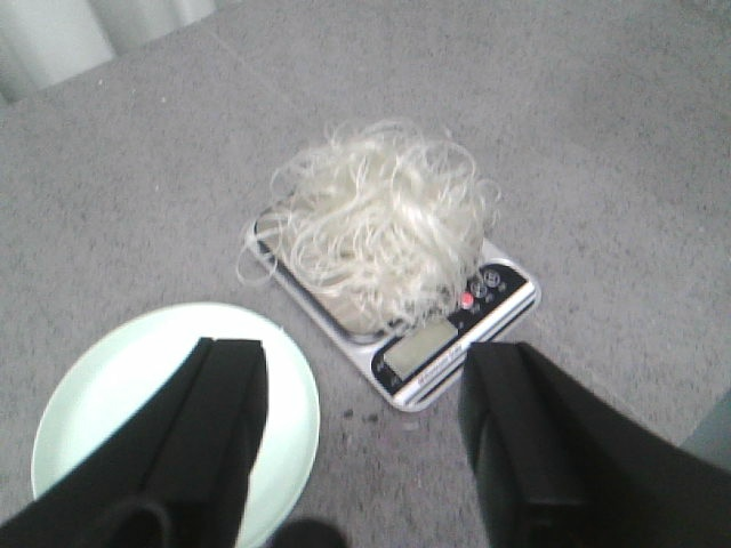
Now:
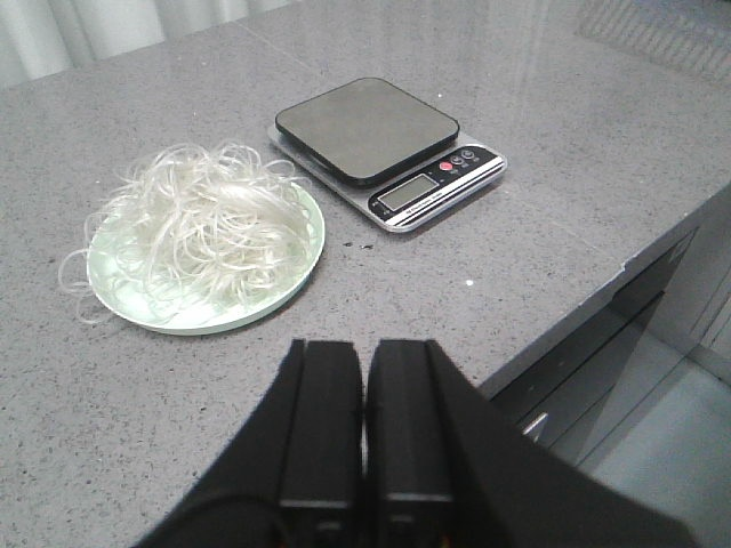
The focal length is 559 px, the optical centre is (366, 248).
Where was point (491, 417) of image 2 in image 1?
on the gripper
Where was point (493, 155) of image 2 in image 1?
[523, 280]
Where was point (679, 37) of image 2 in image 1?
out of view
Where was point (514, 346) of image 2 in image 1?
out of view
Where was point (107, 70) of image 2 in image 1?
[47, 111]
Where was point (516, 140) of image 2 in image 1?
[547, 234]
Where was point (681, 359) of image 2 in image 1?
hidden
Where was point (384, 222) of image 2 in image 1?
[391, 396]
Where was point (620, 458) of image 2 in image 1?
hidden
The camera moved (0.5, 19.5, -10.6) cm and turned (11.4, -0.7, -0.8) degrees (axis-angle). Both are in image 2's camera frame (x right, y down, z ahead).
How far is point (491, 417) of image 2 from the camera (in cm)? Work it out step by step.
Same point in image 1: it moves with the camera, so can't triangulate
Depth by eye ~ 8.6 cm
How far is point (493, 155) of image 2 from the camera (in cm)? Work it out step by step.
Same point in image 1: (523, 280)
Lens distortion: small
With the camera's turn undone = (523, 280) rotated by (-11.4, 0.7, 0.8) degrees = (534, 397)
Parallax in y = 397 - 155 = 242 px
Pixels from centre = 397 - 248 = 149 px
Depth = (focal length * move down - pixels from centre * move ahead) / parallax = (559 * 19.5 - 149 * (-10.6)) / 242 = (10900.5 - (-1579.4)) / 242 = 12479.9 / 242 = 51.6 cm
